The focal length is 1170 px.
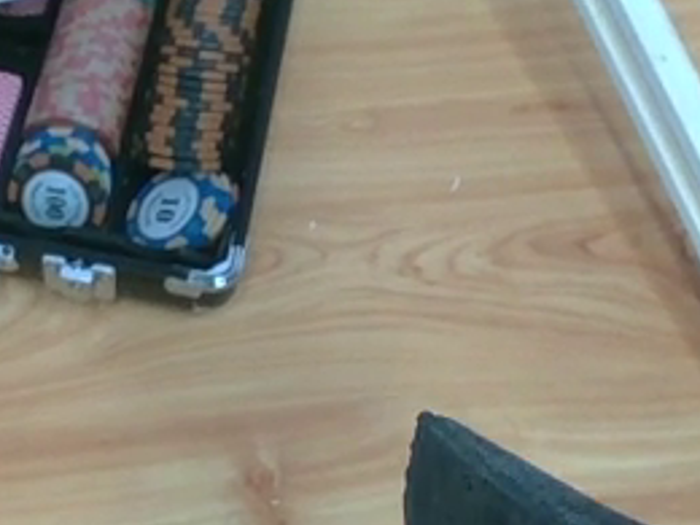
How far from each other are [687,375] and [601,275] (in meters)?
0.051

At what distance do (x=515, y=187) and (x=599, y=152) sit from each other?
0.137ft

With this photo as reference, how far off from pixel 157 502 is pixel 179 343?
65 millimetres

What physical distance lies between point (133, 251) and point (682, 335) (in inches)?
8.78

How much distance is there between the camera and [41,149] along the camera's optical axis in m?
0.447

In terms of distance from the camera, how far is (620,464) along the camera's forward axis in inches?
18.69

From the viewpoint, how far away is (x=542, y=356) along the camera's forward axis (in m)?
0.489

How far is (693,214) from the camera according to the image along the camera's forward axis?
1.606ft

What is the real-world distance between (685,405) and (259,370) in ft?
0.540

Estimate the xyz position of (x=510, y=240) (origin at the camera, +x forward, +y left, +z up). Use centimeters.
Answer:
(51.1, -6.2, 0.9)

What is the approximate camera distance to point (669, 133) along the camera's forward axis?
49.6 centimetres

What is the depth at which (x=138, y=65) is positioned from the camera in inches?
18.87

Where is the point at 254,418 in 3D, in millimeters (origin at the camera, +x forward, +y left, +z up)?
(455, 38, -61)

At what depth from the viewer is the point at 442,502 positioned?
138 millimetres

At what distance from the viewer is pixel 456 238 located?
19.95 inches

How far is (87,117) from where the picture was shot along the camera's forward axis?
45.0cm

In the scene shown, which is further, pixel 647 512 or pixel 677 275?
pixel 677 275

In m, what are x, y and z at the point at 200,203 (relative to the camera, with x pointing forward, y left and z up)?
(0.452, 0.059, 0.023)

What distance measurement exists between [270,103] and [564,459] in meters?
0.182

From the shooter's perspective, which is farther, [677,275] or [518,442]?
[677,275]
